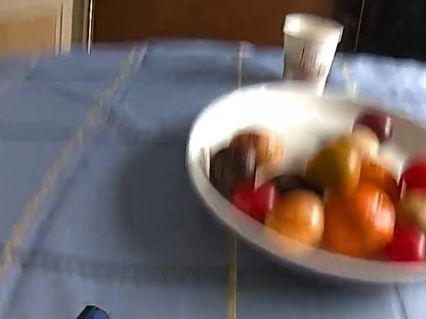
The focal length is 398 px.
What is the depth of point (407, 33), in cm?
118.3
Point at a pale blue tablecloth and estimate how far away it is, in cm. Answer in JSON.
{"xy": [124, 227], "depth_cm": 27.1}
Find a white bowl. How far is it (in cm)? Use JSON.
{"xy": [214, 198], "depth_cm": 25.7}
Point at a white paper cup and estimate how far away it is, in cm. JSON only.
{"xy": [311, 47], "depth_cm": 44.8}
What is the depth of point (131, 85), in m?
0.462
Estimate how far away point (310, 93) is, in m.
0.412
